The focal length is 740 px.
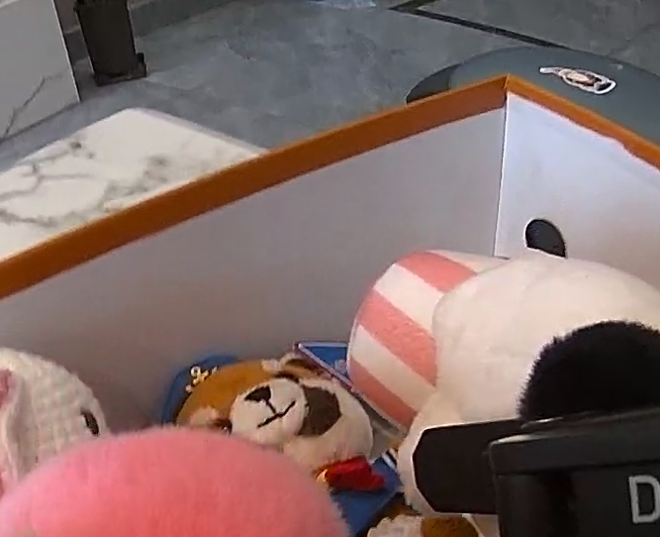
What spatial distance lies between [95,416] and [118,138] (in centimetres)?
38.8

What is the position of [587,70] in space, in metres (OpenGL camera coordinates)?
(0.233, 0.181, -0.619)

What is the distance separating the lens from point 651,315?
5.75 inches

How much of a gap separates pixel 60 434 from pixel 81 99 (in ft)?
5.362

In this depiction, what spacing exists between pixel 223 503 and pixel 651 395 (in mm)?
78

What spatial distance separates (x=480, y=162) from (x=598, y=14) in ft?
7.052

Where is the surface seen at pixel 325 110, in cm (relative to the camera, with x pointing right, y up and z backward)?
(-0.1, 32.9, -152.8)

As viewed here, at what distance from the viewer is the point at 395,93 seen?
1.591 meters

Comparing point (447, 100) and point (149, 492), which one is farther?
point (447, 100)

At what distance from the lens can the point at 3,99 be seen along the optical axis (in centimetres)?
148.3

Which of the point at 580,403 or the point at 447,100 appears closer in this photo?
the point at 580,403

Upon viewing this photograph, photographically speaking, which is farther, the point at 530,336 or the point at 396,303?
the point at 396,303

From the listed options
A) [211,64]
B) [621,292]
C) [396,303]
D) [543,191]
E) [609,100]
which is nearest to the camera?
[621,292]

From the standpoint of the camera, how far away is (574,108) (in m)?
0.281

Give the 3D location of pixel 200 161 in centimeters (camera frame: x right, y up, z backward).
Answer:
(-8.5, 7.3, -49.5)

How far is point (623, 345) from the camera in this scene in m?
0.127

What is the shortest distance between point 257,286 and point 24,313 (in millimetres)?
87

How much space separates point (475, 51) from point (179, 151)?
4.842 feet

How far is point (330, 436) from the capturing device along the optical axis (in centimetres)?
22.4

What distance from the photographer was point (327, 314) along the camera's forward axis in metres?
0.301

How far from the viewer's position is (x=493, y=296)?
0.167 metres

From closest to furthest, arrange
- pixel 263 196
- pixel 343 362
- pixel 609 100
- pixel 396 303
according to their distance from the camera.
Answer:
pixel 396 303, pixel 263 196, pixel 343 362, pixel 609 100

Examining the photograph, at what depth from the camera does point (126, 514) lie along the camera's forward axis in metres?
0.101
